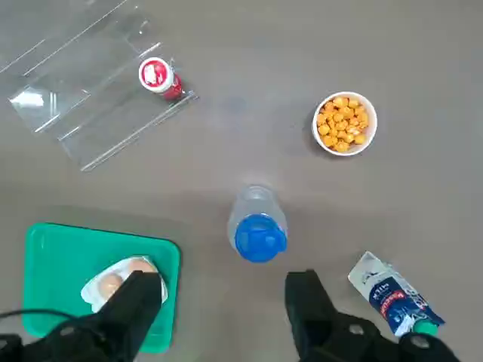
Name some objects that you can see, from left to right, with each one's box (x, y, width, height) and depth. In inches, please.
clear plastic tray: [7, 0, 190, 170]; 23.8 in
green plastic tray: [23, 223, 157, 130]; 25.4 in
red white bottle: [139, 57, 44, 43]; 19.2 in
clear bottle blue lid: [235, 214, 52, 48]; 14.9 in
white bowl: [312, 91, 65, 65]; 21.3 in

